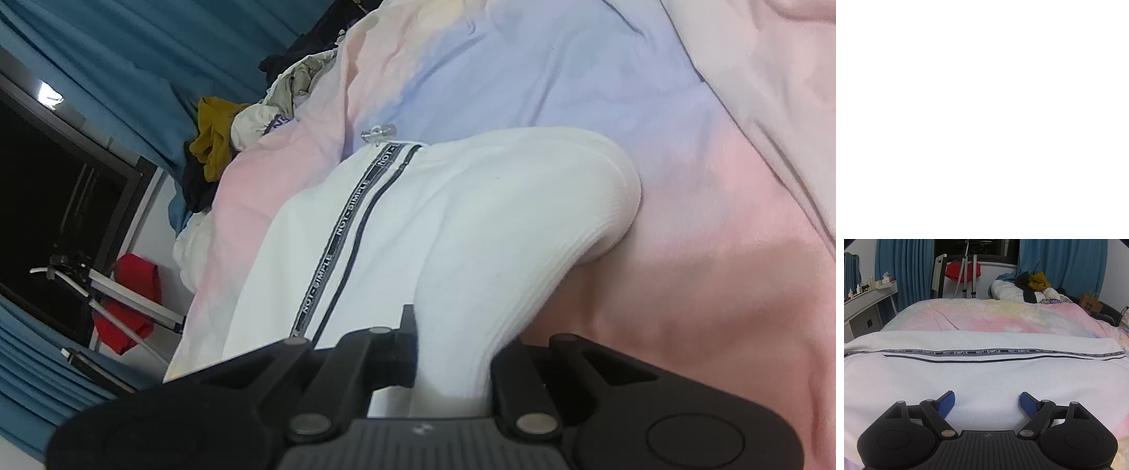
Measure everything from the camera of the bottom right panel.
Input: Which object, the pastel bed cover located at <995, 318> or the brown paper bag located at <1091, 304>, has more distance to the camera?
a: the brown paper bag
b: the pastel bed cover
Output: a
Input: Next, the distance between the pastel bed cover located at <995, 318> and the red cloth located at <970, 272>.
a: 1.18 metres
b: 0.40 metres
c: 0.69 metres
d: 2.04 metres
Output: a
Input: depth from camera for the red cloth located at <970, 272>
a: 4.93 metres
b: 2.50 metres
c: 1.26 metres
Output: c
